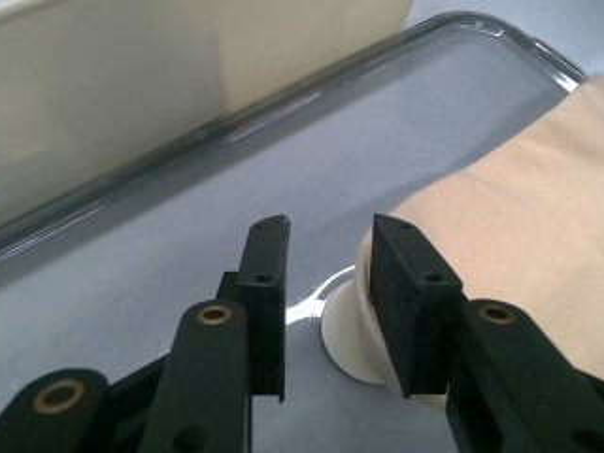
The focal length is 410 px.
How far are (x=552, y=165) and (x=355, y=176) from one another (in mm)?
70

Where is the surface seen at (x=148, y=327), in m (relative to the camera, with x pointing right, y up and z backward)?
(-0.051, -0.034, -0.135)

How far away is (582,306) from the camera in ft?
0.395

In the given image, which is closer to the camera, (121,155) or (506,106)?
(121,155)

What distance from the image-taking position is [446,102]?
0.184 meters

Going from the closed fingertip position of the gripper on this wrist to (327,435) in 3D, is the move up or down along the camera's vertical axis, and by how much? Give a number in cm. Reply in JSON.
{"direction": "down", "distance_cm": 5.5}

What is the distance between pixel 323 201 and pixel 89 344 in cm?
9.6

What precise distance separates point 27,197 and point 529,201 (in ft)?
0.568

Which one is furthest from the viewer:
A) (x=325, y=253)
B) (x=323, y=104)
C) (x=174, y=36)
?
(x=323, y=104)

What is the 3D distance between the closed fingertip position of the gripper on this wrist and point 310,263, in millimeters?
34

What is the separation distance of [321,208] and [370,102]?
0.191 feet

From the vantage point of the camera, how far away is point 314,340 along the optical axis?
13.5 cm

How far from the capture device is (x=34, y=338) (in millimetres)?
132

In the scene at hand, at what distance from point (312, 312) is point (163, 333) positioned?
0.165ft

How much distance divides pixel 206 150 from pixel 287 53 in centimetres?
5.0

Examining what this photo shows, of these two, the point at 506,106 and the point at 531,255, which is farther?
the point at 506,106

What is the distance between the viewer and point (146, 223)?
0.152 metres

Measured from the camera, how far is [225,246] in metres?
0.149

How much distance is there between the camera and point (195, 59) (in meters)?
0.136

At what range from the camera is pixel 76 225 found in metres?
0.150

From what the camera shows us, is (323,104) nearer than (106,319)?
No

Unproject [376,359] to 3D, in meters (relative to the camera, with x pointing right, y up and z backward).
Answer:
(0.020, -0.036, -0.111)

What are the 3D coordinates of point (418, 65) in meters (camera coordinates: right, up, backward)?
(0.054, 0.076, -0.194)

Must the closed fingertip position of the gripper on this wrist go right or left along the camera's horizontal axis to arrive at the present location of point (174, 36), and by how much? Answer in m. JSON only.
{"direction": "left", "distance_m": 0.045}

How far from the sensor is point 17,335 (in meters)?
0.132

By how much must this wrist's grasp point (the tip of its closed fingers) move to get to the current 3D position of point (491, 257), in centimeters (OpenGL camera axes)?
(5.3, -0.2, -1.6)

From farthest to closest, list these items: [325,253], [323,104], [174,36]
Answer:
1. [323,104]
2. [325,253]
3. [174,36]
